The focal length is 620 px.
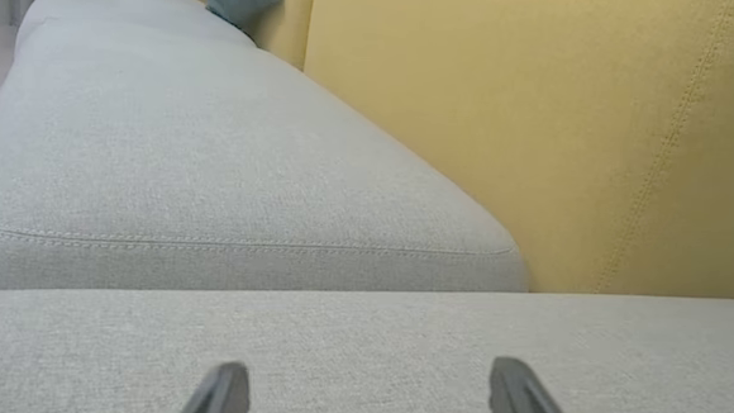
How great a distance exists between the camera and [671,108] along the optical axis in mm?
607

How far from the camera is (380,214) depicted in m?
0.615

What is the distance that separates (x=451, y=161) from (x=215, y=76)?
1.229 feet

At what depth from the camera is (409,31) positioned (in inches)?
42.59

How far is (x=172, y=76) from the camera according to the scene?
0.902 metres

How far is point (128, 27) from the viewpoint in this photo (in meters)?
1.320

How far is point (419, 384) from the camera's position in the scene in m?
0.291

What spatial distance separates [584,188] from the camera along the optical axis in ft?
2.210

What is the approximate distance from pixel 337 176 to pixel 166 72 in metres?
0.400

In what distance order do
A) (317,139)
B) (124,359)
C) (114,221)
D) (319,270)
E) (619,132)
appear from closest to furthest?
(124,359) < (114,221) < (319,270) < (619,132) < (317,139)

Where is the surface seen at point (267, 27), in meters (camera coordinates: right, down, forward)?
(-0.267, -0.475, 1.791)

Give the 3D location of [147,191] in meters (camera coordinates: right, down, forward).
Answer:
(-0.186, -0.011, 0.536)

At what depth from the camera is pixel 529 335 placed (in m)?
0.372

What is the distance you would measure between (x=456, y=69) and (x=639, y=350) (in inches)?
24.36

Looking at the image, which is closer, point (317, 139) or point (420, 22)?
point (317, 139)

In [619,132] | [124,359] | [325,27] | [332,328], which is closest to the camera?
[124,359]

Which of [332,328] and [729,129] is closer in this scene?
[332,328]

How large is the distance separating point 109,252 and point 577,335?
1.151 feet

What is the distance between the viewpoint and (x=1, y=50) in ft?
8.620

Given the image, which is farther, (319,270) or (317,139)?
(317,139)

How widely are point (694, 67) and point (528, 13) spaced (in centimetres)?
25.3

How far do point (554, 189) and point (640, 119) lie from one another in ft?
0.394

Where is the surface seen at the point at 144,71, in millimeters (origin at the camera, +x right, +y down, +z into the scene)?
(-310, -185, 912)
